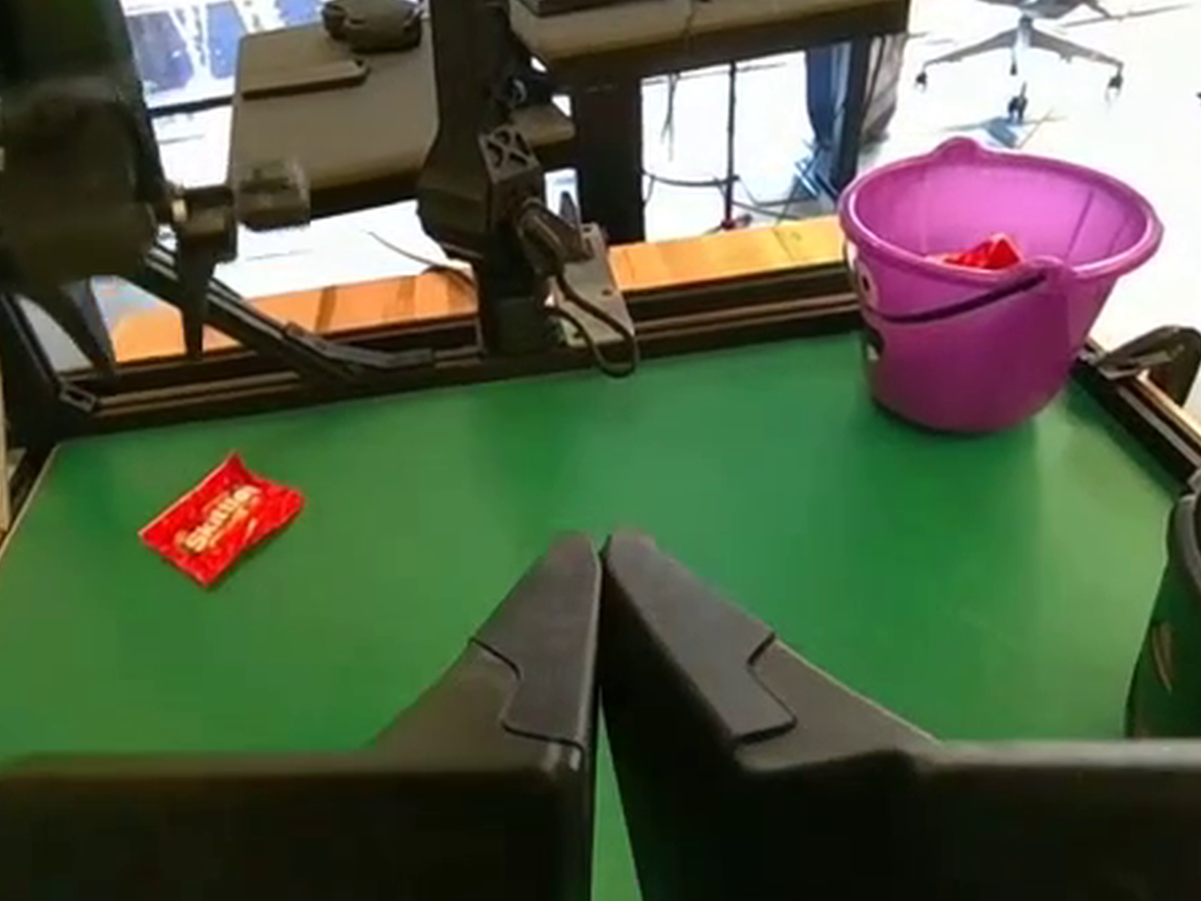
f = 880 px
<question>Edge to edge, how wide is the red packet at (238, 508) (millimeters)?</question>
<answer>79 mm.</answer>
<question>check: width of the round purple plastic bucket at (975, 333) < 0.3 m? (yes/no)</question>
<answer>Yes.</answer>
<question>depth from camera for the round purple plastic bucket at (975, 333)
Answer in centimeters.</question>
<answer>47.6 cm.</answer>
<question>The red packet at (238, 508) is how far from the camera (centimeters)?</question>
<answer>56.1 cm.</answer>
